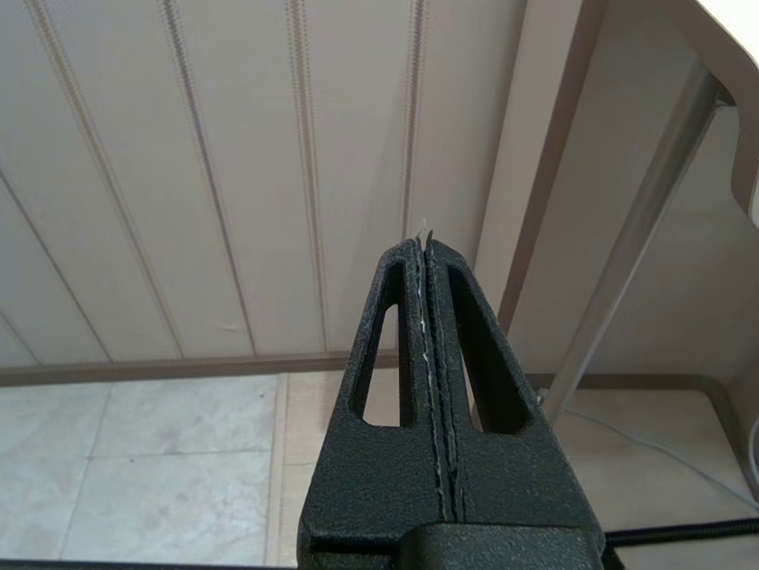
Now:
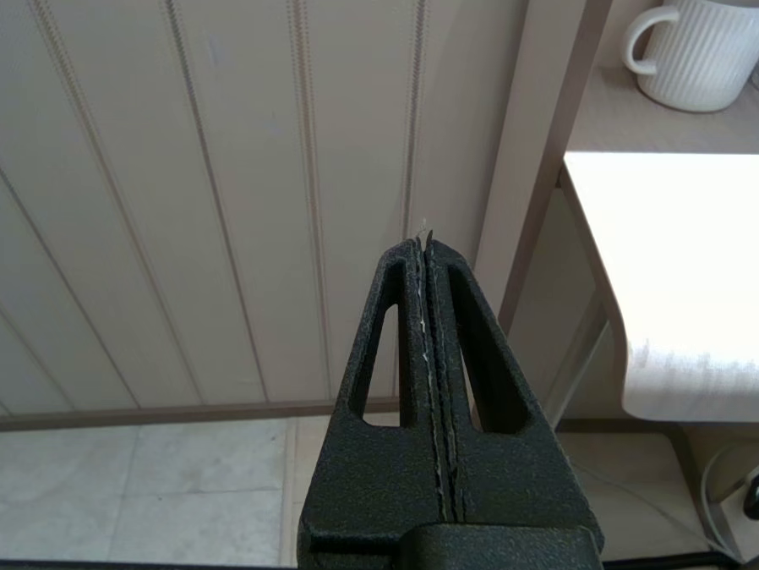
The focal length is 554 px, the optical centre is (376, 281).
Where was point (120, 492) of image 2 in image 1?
[87, 453]
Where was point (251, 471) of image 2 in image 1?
[236, 430]
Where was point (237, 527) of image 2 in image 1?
[219, 491]
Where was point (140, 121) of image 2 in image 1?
out of view
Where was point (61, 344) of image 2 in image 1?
[16, 278]
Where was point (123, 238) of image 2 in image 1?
[79, 134]
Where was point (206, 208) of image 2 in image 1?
[175, 93]
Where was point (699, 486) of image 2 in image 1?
[746, 446]
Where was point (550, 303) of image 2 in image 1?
[581, 221]
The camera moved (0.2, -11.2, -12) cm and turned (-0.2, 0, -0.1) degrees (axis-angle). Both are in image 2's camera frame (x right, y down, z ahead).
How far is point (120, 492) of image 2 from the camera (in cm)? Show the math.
In image 1: (87, 453)
Lens distortion: small
With the camera's turn undone = (87, 453) rotated by (0.2, 0, 0.1) degrees = (87, 450)
Parallax in y = 450 - 492 = -42 px
Pixels from centre = 450 - 281 = 169 px
Depth = (focal length * move down - pixels from centre * move ahead) / parallax = (554 * (-11.2) - 169 * (-12)) / (-42) = (-6204.8 - (-2028)) / (-42) = -4176.8 / (-42) = 99.4 cm
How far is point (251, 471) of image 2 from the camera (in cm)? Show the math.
In image 1: (236, 430)
Lens distortion: small
With the camera's turn undone = (236, 430) rotated by (0.2, 0, 0.1) degrees = (236, 428)
Parallax in y = 428 - 471 = -43 px
Pixels from centre = 428 - 281 = 147 px
Depth = (focal length * move down - pixels from centre * move ahead) / parallax = (554 * (-11.2) - 147 * (-12)) / (-43) = (-6204.8 - (-1764)) / (-43) = -4440.8 / (-43) = 103.3 cm
